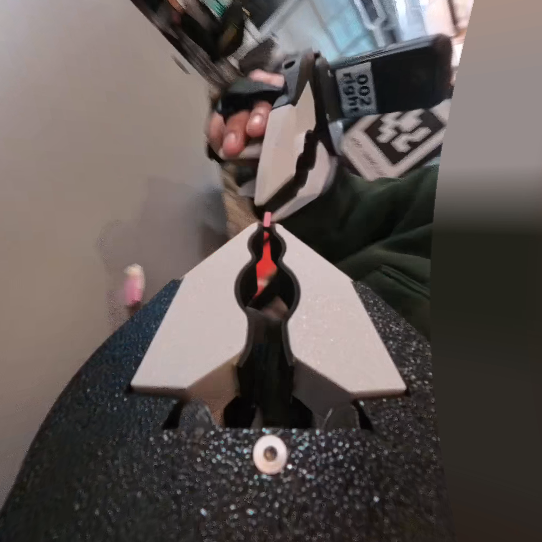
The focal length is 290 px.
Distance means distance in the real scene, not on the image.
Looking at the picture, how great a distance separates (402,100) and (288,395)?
0.819 ft

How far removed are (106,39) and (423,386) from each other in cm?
45.0

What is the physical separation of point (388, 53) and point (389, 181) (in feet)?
0.648

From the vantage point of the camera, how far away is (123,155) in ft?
0.748

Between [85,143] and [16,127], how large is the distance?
0.138 ft

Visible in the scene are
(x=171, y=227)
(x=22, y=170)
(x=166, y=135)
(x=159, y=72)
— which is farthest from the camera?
(x=159, y=72)

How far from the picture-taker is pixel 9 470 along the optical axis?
9.4cm

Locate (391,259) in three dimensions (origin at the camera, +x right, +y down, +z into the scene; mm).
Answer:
(115, -12, 276)

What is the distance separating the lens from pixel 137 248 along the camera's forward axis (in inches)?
7.34

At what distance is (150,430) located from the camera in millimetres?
58

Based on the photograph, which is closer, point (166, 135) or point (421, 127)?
point (166, 135)

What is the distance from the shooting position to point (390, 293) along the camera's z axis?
0.845ft

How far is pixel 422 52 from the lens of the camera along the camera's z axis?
185 millimetres

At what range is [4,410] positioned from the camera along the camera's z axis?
3.92 inches

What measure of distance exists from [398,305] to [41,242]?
25.1cm

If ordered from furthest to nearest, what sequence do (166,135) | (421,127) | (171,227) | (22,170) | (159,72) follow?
(421,127)
(159,72)
(166,135)
(171,227)
(22,170)

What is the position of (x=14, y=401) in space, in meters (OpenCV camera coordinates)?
(-0.090, 0.045, 0.103)

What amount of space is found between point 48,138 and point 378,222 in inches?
12.71

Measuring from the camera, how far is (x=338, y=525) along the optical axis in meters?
0.045

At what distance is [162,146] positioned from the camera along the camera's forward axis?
0.286m

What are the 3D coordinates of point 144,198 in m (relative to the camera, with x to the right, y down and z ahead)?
(-0.098, -0.058, 0.220)

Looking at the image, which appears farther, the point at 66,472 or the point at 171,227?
the point at 171,227

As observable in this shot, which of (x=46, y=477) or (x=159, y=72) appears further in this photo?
(x=159, y=72)
